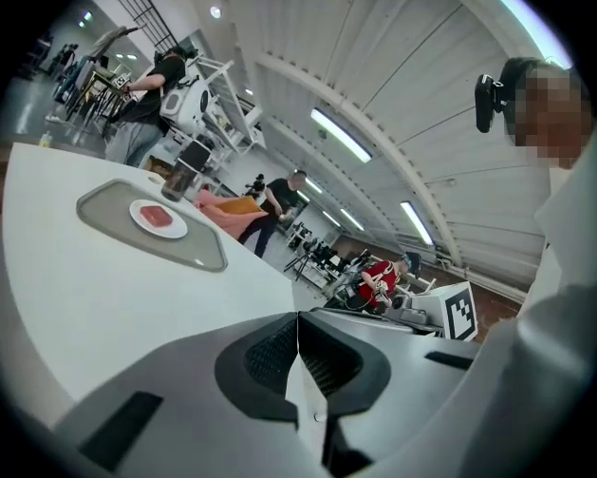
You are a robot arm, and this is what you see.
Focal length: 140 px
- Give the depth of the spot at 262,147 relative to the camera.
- 441 cm.
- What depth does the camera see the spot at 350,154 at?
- 271 cm.
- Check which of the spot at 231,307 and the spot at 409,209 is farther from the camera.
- The spot at 409,209.
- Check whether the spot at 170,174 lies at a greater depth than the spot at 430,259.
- No.
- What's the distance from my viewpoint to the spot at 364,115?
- 159 cm.
